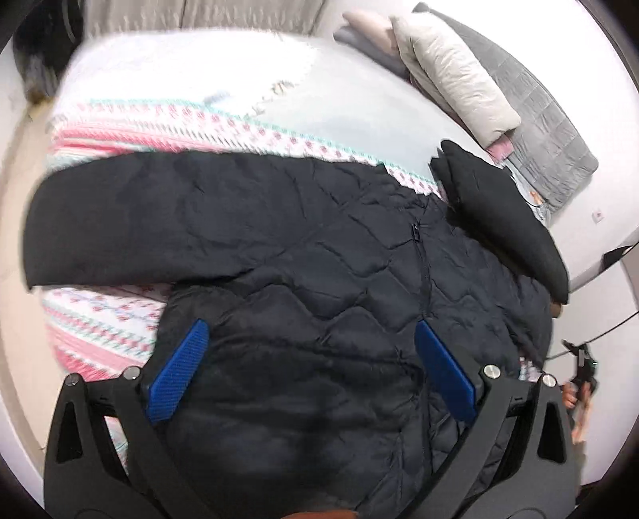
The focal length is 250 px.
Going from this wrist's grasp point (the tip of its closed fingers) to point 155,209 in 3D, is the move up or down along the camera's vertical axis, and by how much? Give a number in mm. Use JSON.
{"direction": "up", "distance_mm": 74}

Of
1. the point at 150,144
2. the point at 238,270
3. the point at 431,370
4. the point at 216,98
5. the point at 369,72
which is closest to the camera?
the point at 431,370

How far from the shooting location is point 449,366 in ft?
0.242

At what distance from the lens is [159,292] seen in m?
0.188

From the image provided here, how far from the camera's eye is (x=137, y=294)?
7.00 inches

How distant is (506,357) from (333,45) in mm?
1633

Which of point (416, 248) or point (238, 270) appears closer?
point (238, 270)

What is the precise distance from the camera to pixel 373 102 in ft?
2.134

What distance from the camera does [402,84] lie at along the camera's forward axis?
3.361 ft

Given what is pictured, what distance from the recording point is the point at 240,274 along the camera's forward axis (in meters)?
0.222

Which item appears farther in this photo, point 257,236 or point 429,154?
point 429,154

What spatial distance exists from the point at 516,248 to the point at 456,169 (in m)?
0.226

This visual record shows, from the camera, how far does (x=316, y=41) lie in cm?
99.6

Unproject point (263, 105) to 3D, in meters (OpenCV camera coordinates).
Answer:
(-0.098, -0.297, 0.424)

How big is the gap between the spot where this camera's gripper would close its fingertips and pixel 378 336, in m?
0.128

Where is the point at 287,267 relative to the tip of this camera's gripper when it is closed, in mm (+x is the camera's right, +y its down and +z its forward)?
(-25, -20, 113)

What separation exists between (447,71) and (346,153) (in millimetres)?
1138

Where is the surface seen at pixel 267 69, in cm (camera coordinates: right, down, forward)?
(-12.6, -51.2, 53.7)

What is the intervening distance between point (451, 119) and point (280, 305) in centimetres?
138.0

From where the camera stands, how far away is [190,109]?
1.136 feet

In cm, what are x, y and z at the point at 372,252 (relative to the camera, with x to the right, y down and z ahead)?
(7.3, 0.0, 29.3)

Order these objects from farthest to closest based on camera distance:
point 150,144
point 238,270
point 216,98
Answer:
point 216,98, point 150,144, point 238,270

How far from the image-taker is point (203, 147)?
31.6cm

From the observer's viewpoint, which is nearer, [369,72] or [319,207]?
[319,207]

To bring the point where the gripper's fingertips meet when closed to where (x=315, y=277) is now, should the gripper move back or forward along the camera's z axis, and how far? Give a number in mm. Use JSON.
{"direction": "forward", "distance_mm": 116}

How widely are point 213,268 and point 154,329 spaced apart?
8.0 cm

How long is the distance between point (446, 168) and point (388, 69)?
1.117 m
